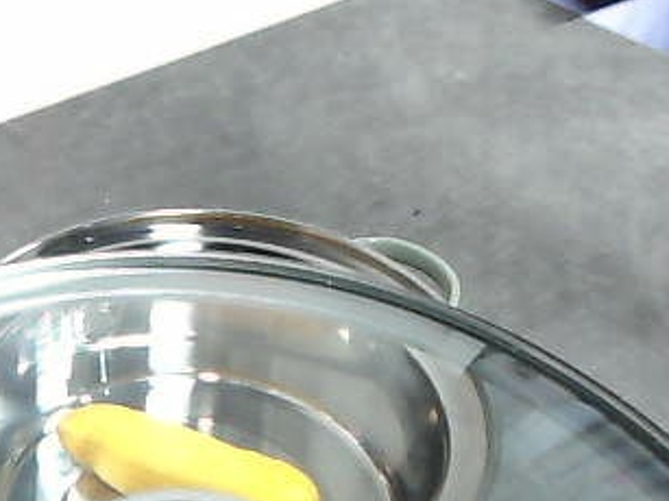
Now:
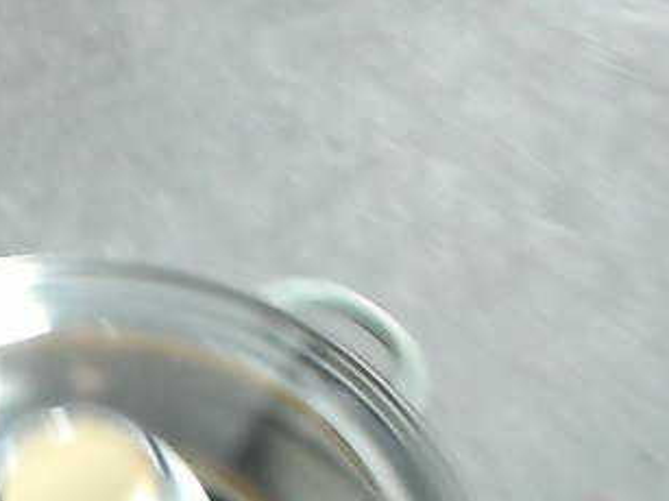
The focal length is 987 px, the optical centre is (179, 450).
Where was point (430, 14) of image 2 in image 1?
[500, 132]
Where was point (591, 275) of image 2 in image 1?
[624, 311]
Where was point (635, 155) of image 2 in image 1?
[666, 233]
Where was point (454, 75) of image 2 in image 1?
[517, 173]
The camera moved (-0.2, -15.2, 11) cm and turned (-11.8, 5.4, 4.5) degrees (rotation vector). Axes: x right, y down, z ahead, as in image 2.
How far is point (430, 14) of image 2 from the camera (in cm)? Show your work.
In image 1: (500, 132)
Lens distortion: small
With the camera's turn undone = (500, 132) rotated by (11.8, -5.4, -4.5) degrees = (389, -123)
Parallax in y = -123 - 14 = -137 px
Pixels from centre = -123 - 450 = -573 px
Depth = (focal length * move down - pixels from centre * move ahead) / parallax = (987 * (-15.2) - (-573) * 11) / (-137) = (-15002.4 - (-6303)) / (-137) = -8699.4 / (-137) = 63.5 cm
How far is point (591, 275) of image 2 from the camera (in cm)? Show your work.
In image 1: (624, 311)
Lens distortion: small
With the camera's turn undone = (624, 311) rotated by (11.8, -5.4, -4.5) degrees = (517, 72)
Parallax in y = 72 - 275 = -203 px
Pixels from centre = 72 - 450 = -378 px
Depth = (focal length * move down - pixels from centre * move ahead) / parallax = (987 * (-15.2) - (-378) * 11) / (-203) = (-15002.4 - (-4158)) / (-203) = -10844.4 / (-203) = 53.4 cm
